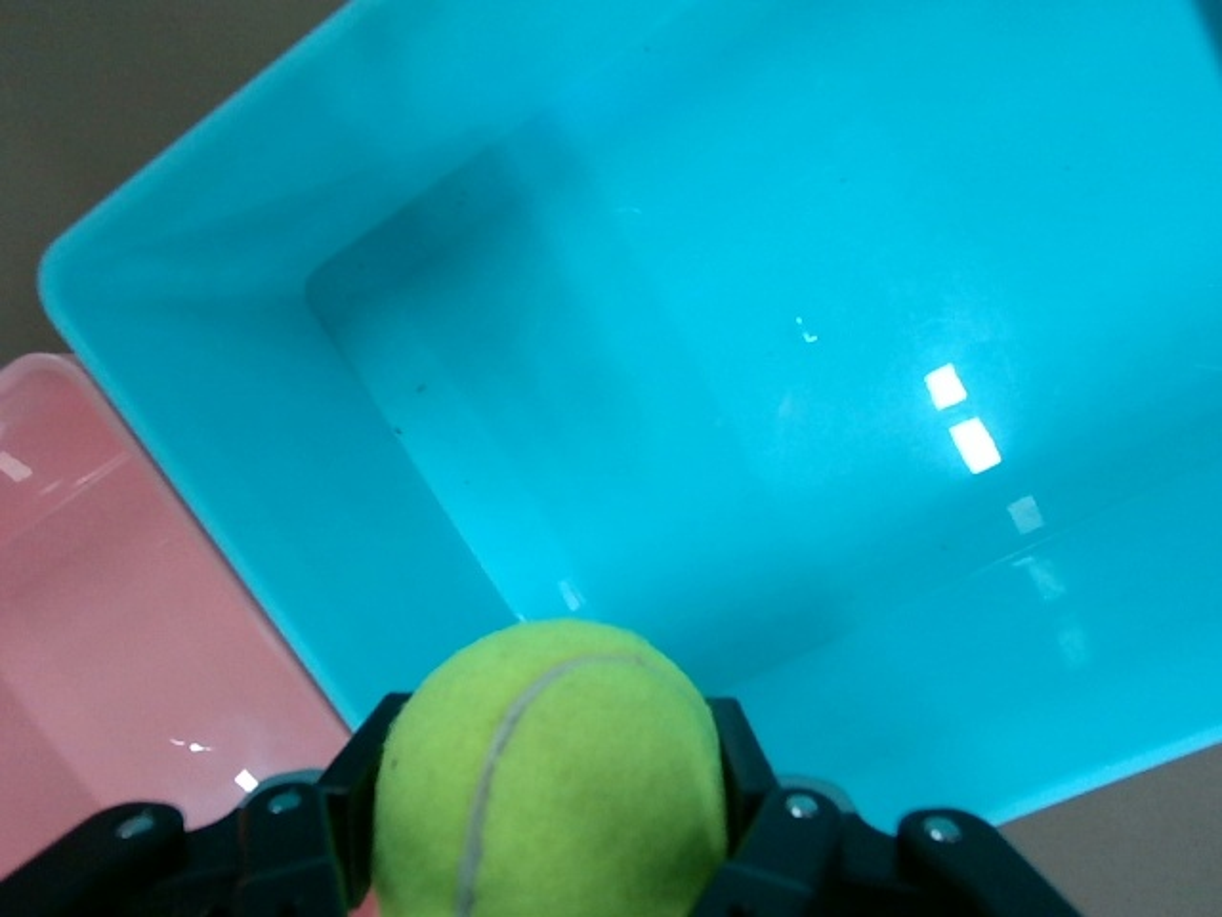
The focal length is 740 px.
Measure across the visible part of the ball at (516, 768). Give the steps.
Real size ~ 5.8 cm
Opposite edges: (380, 768), (722, 768)
Size in the image = 722 - 380 = 342 px
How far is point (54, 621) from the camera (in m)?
0.319
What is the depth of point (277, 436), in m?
0.223
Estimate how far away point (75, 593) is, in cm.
31.4
